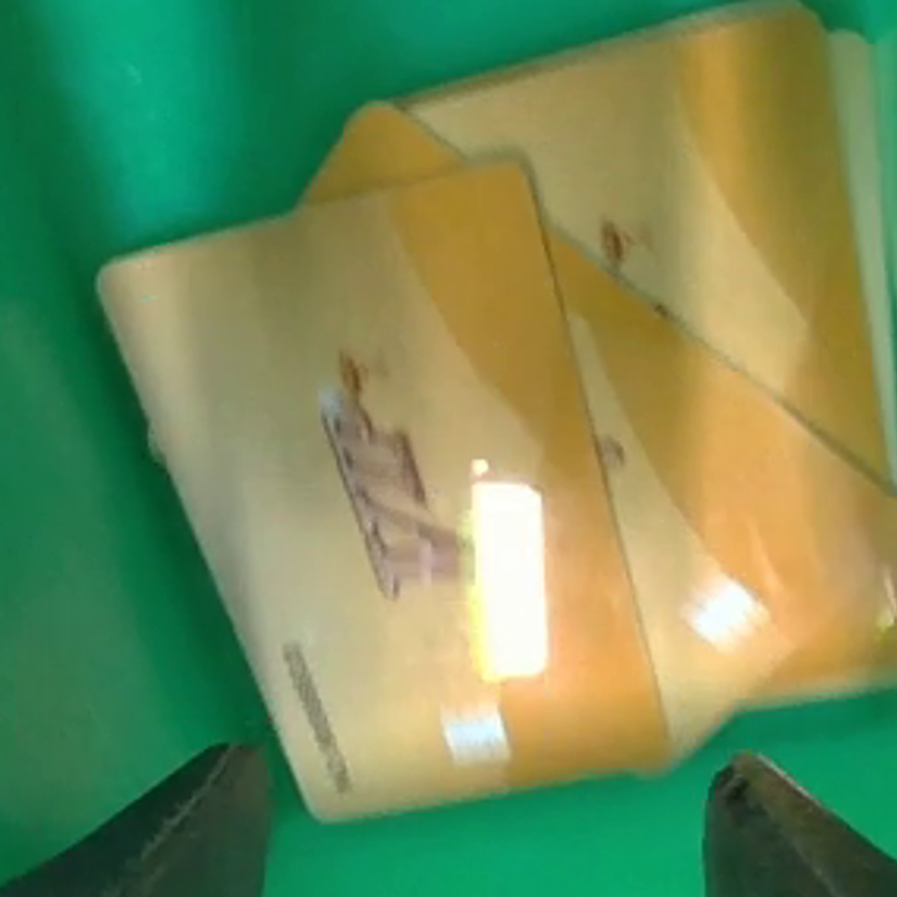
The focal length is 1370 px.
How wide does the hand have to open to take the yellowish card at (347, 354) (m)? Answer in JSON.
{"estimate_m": 0.053}
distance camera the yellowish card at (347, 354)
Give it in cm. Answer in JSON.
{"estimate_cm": 16.7}
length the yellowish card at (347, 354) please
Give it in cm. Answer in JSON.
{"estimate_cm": 8.4}
